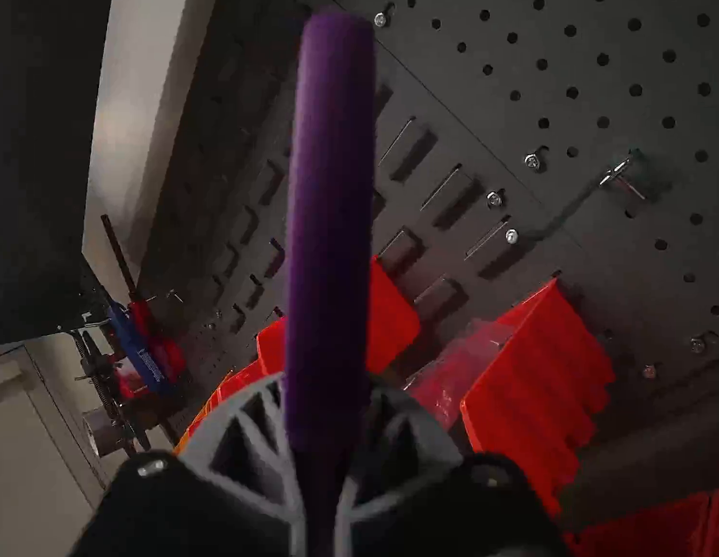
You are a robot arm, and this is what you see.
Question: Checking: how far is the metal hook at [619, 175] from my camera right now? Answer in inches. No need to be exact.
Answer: 11 inches or so.

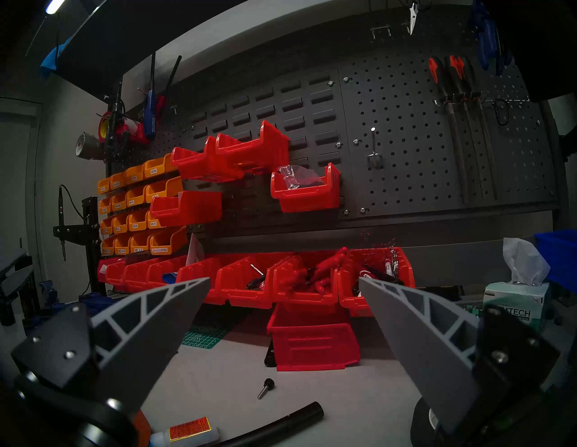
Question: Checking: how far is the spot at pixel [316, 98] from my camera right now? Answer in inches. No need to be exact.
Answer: 20 inches or so.

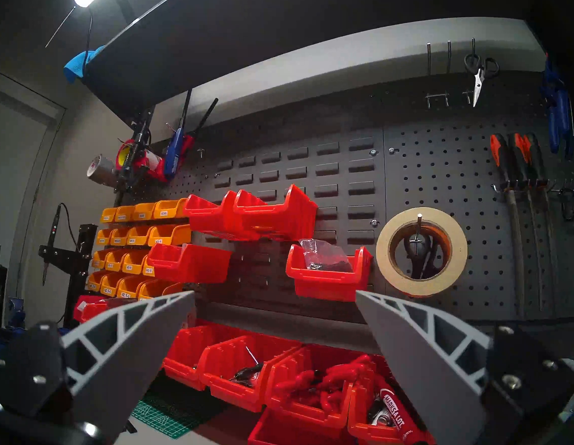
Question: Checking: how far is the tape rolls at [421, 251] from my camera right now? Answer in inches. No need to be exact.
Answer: 14 inches or so.

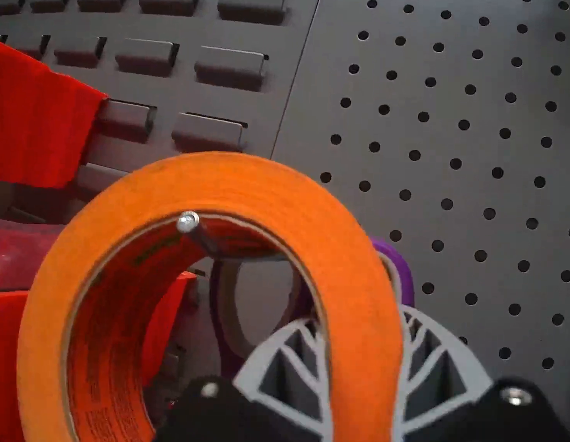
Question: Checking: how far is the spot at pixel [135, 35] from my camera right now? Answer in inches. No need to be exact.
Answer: 12 inches or so.

